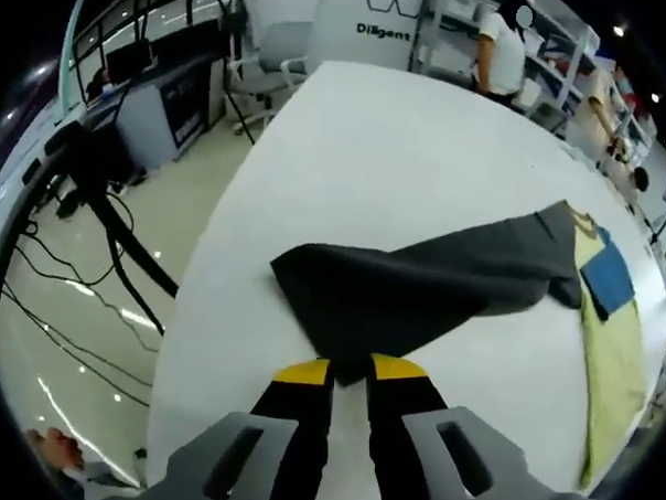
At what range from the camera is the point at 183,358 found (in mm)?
117

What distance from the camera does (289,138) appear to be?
26.3 cm

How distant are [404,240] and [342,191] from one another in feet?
0.236

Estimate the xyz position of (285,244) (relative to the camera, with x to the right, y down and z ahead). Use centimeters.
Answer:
(-3.6, -0.4, 17.1)

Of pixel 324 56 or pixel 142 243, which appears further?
pixel 324 56

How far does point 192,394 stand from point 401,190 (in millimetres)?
239

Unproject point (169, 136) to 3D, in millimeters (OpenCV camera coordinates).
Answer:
(-1212, -834, 1263)

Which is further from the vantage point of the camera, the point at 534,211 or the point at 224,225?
the point at 534,211

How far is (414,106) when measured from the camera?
1.256 feet

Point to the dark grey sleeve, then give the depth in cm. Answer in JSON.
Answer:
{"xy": [422, 290], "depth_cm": 14.1}

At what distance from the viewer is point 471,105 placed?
1.628 ft

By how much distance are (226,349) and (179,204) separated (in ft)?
4.818

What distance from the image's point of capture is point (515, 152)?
336 mm

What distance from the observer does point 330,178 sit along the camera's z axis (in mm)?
219

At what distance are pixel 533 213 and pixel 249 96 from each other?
6.730ft

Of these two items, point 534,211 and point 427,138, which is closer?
point 534,211

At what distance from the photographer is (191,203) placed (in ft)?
4.057

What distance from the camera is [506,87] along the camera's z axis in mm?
885
